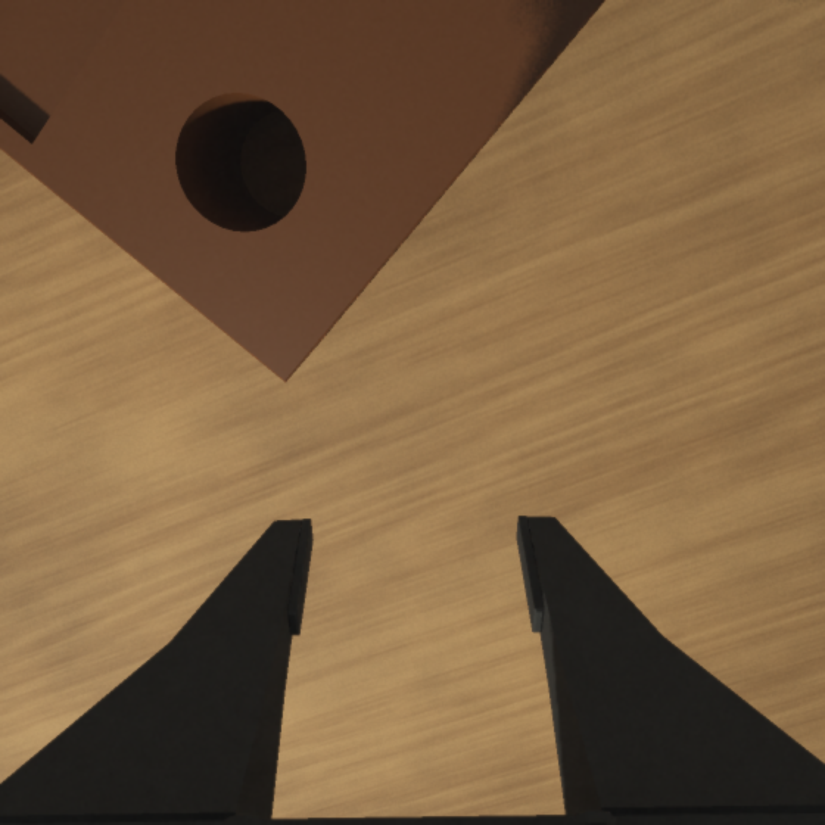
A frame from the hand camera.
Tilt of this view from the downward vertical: 17 deg
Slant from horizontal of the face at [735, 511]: 0 deg
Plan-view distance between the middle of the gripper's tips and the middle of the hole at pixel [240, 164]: 7.3 cm
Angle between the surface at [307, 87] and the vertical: 90 deg
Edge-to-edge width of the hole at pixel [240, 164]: 2.9 cm
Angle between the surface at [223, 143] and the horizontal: 90 deg
